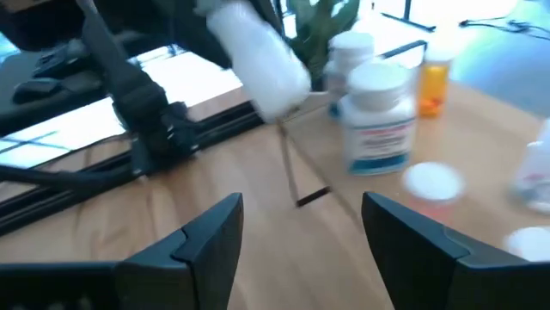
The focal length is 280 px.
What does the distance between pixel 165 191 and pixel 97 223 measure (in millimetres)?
117

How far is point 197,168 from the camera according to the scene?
0.514 m

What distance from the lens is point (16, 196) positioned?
508mm

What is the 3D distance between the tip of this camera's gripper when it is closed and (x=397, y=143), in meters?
0.131

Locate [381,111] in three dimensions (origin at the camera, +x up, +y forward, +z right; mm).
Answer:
(30, 193, 71)

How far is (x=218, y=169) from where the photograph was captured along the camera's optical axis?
50.2 cm

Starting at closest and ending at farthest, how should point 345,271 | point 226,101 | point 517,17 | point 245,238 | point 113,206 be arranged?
1. point 345,271
2. point 245,238
3. point 113,206
4. point 226,101
5. point 517,17

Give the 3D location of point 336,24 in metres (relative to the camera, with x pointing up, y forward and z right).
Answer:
(0.198, 0.423, 0.086)

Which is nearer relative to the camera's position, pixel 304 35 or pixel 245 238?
pixel 245 238

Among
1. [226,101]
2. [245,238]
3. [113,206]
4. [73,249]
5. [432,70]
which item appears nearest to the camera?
[432,70]

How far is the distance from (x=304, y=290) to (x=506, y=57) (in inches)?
100.83

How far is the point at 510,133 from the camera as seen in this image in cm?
24.5

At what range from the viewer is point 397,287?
0.082m

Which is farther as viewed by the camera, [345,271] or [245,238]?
[245,238]

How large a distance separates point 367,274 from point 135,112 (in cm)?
41.1

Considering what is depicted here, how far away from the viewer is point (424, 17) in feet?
9.212

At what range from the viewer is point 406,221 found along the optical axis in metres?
0.079

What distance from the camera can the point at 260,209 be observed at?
1.380 feet

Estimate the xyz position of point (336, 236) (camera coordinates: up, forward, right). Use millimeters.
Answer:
(-108, 369, 75)

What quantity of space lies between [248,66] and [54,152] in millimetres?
677

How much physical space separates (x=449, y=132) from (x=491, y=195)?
0.075 m

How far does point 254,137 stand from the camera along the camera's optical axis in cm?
55.3

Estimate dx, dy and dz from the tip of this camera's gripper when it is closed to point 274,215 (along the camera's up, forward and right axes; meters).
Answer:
(-0.071, 0.300, -0.018)

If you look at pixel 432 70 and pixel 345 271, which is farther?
pixel 345 271

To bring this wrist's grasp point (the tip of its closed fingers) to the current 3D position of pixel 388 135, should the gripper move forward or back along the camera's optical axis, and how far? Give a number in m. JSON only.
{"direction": "forward", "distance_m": 0.095}

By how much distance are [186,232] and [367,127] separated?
16.1 centimetres

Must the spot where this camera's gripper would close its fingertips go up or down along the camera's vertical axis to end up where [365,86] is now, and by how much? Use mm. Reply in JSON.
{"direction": "up", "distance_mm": 64}
